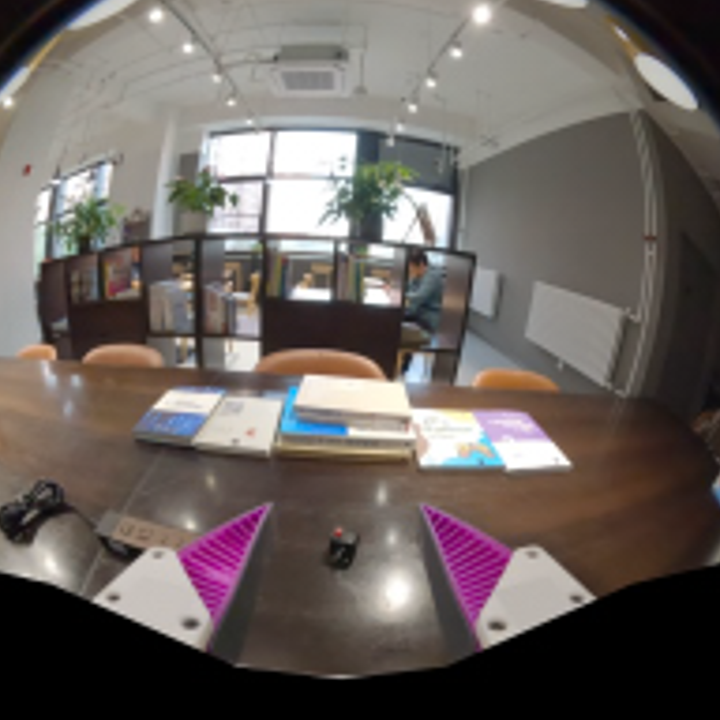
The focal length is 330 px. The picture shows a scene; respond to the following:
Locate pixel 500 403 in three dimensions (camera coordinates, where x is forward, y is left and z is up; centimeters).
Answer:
(97.4, -45.0, -13.1)

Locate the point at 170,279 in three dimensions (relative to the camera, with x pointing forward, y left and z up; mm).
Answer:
(2013, 1335, 599)

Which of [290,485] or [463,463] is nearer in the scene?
[290,485]

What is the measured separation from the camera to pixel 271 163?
535.9 cm

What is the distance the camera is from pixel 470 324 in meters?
5.517

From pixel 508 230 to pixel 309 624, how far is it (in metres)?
5.033

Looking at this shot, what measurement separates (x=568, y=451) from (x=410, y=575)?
0.587m

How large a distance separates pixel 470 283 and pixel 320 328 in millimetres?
905

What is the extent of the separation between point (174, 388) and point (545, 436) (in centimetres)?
99.6

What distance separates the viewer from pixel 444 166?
553.2cm

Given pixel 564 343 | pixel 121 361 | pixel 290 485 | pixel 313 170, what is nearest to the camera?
pixel 290 485

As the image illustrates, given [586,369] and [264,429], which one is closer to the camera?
[264,429]

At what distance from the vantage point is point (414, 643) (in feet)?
0.908

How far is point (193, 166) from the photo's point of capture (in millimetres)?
5148

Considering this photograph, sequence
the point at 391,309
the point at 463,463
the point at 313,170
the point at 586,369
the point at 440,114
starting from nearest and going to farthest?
1. the point at 463,463
2. the point at 391,309
3. the point at 586,369
4. the point at 440,114
5. the point at 313,170

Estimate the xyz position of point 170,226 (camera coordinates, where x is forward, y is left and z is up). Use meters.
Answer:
(5.448, 3.773, 2.785)

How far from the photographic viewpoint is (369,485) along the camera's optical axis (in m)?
0.567

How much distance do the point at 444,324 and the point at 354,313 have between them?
78.0 cm

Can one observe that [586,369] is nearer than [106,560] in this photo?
No

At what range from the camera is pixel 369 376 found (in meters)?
1.099

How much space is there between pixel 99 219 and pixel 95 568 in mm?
2410

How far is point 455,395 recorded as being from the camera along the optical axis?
0.993 metres

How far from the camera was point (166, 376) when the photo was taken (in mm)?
911
